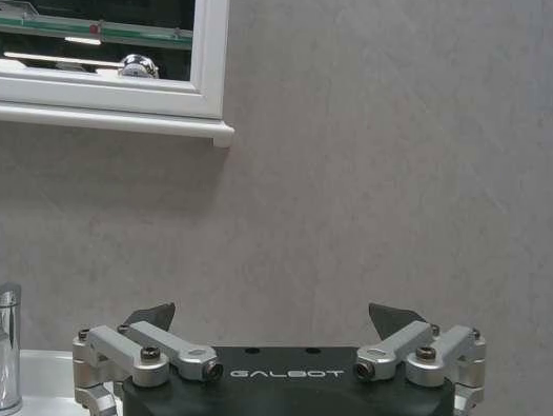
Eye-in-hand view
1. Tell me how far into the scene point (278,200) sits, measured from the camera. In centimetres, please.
68.7 cm
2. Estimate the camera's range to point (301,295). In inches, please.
27.5 in
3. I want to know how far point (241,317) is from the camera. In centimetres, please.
68.7 cm
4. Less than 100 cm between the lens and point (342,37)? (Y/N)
Y
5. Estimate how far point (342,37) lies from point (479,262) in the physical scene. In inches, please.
18.1 in
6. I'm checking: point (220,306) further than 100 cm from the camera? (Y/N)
N
